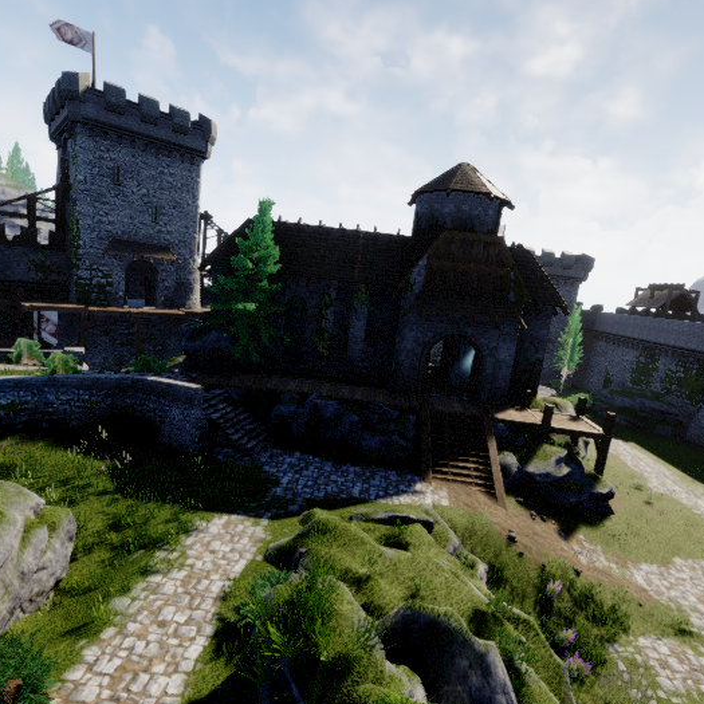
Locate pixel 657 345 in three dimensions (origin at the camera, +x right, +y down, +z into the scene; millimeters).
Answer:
(32223, -698, 45529)

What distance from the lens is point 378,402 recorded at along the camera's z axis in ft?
68.1

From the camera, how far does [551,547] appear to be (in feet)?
53.5

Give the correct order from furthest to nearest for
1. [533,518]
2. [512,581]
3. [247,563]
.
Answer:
[533,518] → [512,581] → [247,563]

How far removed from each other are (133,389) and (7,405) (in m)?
4.37

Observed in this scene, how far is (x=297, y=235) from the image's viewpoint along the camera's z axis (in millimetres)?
27174

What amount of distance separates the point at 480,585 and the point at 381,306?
57.3 feet

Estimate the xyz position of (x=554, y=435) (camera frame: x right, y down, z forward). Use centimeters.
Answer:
(1136, 467, 2412)

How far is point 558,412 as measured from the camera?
24284 mm

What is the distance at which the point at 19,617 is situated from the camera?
8511 millimetres

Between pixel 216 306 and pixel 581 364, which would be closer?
pixel 216 306

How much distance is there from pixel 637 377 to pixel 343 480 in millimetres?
45558

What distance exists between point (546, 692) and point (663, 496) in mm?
20525

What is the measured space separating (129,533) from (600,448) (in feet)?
68.5

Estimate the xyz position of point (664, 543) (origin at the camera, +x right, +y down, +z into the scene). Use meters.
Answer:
(13.96, 8.58, 19.18)

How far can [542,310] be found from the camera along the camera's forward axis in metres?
25.9

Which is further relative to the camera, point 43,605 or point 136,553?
point 136,553

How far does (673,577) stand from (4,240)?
46.4 m

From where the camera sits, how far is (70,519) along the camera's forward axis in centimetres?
1028

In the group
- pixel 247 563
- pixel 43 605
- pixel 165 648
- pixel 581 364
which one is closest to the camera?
pixel 165 648

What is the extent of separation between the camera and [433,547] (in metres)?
12.8

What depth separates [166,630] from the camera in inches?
339

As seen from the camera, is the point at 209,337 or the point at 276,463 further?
the point at 209,337
